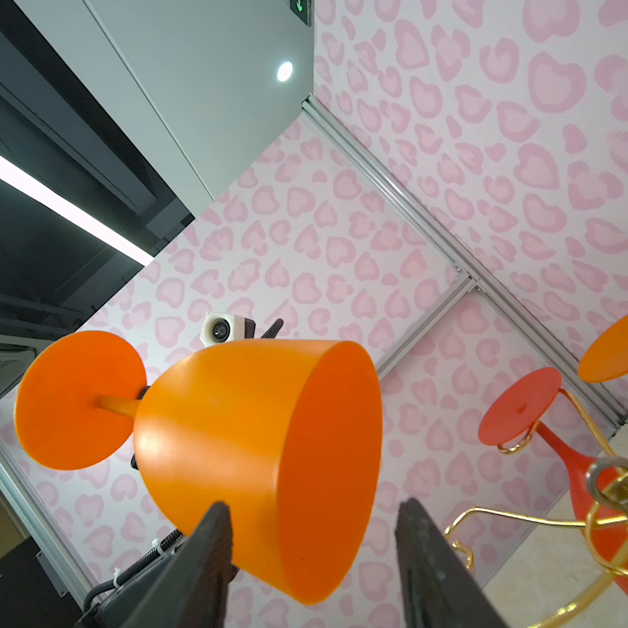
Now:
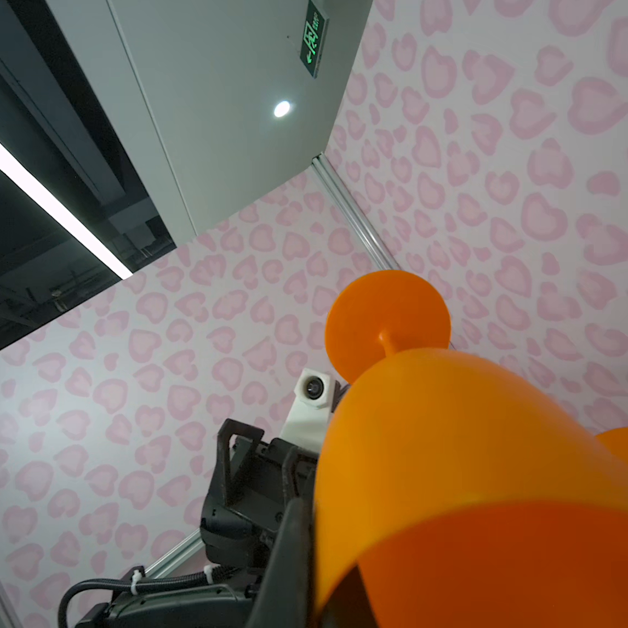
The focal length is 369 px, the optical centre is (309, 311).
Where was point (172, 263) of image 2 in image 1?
[181, 246]
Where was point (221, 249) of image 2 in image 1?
[225, 221]
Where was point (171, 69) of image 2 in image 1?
[165, 60]
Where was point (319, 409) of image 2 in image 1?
hidden
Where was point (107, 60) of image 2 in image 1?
[103, 68]
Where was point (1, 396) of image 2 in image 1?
hidden
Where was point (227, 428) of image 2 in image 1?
hidden
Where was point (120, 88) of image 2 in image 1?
[122, 93]
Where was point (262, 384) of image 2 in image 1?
hidden
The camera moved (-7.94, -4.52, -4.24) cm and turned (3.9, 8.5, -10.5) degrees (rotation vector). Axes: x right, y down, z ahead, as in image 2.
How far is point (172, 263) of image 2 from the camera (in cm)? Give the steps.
Same point in image 1: (181, 246)
Lens distortion: small
Without the rotation = (181, 246) rotated by (-3.9, -8.5, 10.5) degrees = (131, 240)
Parallax in x = 131 - 172 = -41 px
Pixels from centre = 131 - 309 = -178 px
Depth = (focal length × move right - pixels from centre × move ahead) / parallax = (369 × (-7.94) - (-178) × (-4.24)) / (-41) = (-2929.86 - 754.72) / (-41) = -3684.58 / (-41) = 89.9 cm
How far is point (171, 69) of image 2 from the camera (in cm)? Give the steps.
Same point in image 1: (165, 60)
Lens distortion: small, but non-square pixels can throw off triangulation
Estimated depth ≈ 181.6 cm
